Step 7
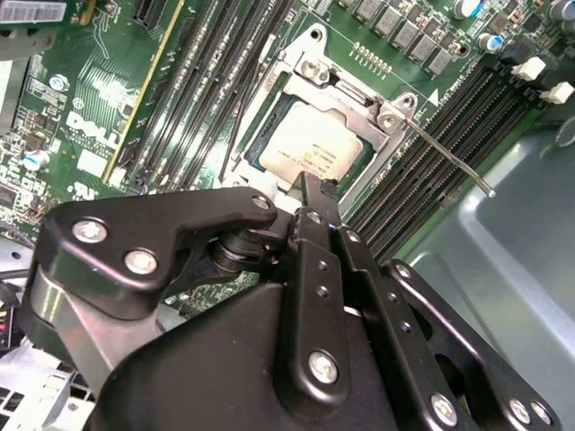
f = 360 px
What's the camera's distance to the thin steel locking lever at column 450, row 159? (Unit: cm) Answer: 18.5 centimeters
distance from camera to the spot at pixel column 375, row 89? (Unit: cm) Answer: 17.3 centimeters
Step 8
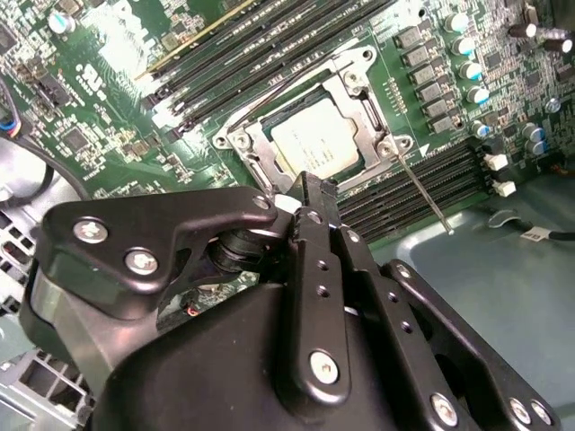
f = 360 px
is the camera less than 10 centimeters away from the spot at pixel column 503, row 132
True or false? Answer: false
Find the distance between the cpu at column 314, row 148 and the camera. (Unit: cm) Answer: 20.4 centimeters
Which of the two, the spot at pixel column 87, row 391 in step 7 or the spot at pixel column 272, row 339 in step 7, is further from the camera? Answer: the spot at pixel column 87, row 391 in step 7
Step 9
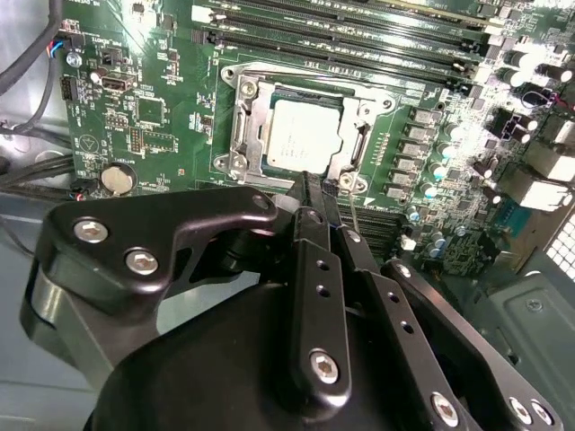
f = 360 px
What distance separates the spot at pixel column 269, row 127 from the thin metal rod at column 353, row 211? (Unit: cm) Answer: 8.2 centimeters
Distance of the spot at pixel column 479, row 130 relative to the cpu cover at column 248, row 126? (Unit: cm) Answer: 14.2 centimeters
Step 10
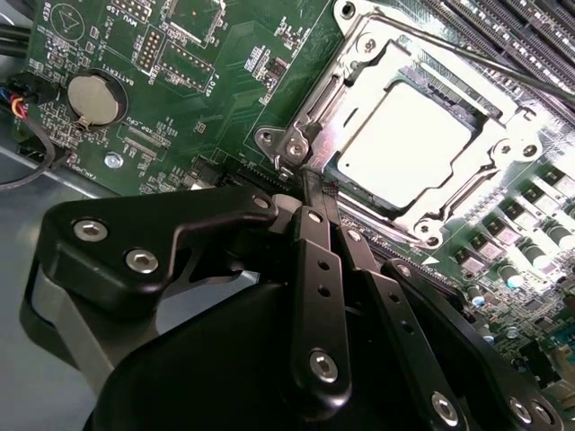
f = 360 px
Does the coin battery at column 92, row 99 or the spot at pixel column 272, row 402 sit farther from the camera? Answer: the coin battery at column 92, row 99
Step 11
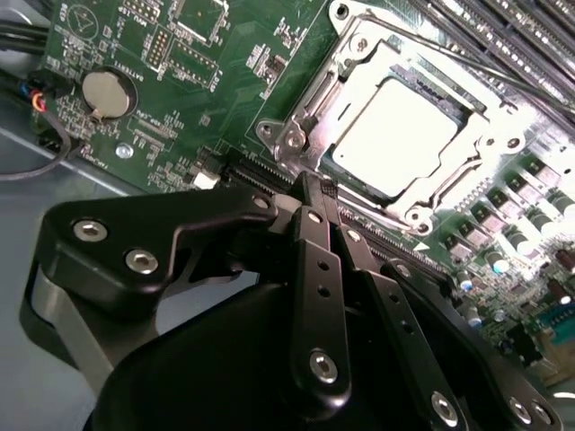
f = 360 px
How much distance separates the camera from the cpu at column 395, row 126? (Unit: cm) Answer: 14.8 centimeters
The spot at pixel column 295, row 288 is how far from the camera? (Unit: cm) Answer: 8.1 centimeters
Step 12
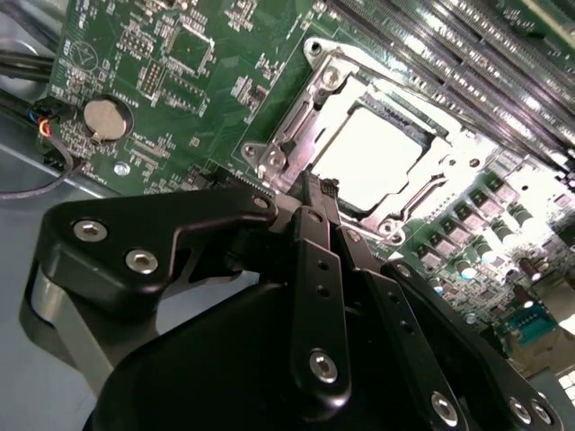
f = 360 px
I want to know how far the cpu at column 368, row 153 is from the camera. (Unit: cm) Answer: 16.5 centimeters
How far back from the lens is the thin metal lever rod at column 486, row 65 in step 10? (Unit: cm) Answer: 12.9 centimeters
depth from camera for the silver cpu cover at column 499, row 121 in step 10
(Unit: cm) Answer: 13.6 centimeters
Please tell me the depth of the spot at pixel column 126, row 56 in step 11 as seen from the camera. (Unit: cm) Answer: 14.7 centimeters
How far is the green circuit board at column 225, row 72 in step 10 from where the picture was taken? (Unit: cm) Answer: 13.7 centimeters
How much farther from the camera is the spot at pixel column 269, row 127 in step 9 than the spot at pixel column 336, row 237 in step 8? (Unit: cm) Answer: 8.6 centimeters
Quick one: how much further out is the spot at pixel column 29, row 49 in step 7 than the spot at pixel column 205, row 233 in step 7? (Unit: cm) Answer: 3.5 centimeters
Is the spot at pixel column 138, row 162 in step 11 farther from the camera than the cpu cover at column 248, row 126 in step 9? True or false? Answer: false
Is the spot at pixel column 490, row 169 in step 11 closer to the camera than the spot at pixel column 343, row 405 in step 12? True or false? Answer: false
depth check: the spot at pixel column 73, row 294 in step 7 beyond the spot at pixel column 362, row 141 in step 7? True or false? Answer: false
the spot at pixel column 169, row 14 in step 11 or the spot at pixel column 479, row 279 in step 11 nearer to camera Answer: the spot at pixel column 169, row 14 in step 11
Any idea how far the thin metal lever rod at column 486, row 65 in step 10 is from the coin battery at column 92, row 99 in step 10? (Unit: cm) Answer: 15.1 centimeters
